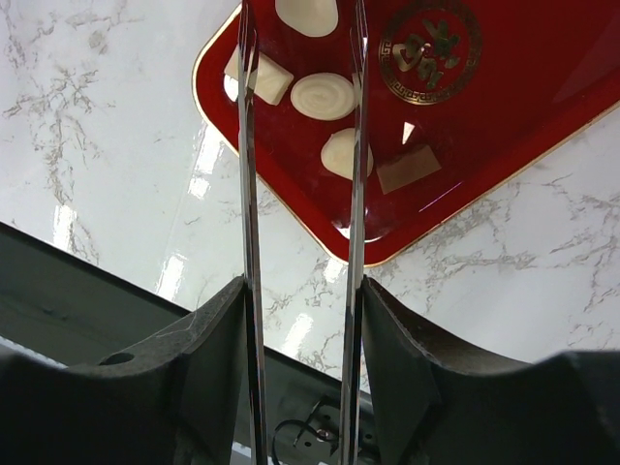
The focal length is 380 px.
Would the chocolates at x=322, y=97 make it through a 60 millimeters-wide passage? Yes
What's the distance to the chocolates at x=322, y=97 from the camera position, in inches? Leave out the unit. 8
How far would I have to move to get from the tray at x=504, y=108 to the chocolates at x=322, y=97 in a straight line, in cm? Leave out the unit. 10
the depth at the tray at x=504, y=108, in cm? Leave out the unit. 21
